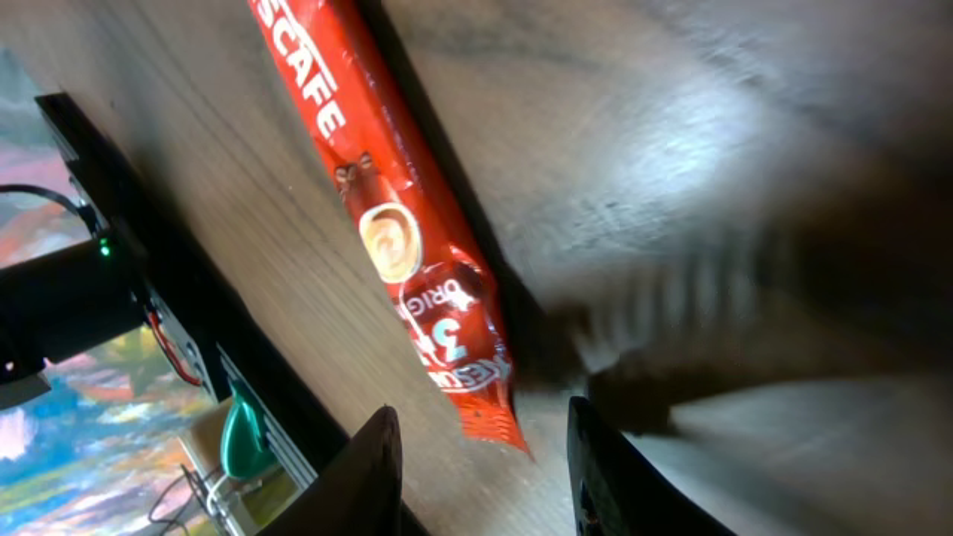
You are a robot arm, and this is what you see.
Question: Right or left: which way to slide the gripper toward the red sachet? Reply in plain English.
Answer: Easy: left.

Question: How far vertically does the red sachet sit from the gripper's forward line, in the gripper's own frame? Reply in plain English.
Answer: Move 3.8 cm up.

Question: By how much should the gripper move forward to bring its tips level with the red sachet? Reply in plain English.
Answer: 1.7 cm in the pointing direction.

